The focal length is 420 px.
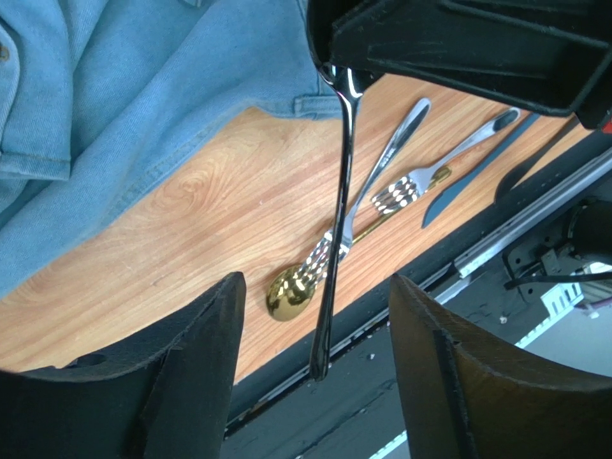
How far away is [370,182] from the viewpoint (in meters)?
0.362

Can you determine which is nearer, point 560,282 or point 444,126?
point 444,126

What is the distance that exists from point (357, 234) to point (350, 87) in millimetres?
237

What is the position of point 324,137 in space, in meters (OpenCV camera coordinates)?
(0.015, -0.077, 0.347)

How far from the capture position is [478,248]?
1.358 ft

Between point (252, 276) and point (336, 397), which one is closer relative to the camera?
point (252, 276)

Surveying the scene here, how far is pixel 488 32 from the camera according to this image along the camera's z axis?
0.406ft

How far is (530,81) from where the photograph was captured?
0.133 metres

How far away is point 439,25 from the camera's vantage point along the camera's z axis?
0.403 ft

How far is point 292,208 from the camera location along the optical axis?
352mm

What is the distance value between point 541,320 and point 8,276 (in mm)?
492

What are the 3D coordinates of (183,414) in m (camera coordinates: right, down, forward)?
(-0.024, 0.037, 0.082)

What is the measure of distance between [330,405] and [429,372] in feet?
1.097

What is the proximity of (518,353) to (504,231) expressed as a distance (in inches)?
14.78

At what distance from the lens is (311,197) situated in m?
0.354

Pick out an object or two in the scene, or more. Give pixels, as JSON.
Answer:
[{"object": "dark utensil", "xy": [342, 220]}]

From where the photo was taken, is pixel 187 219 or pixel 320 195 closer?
pixel 187 219

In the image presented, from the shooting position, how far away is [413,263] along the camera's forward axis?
400 millimetres
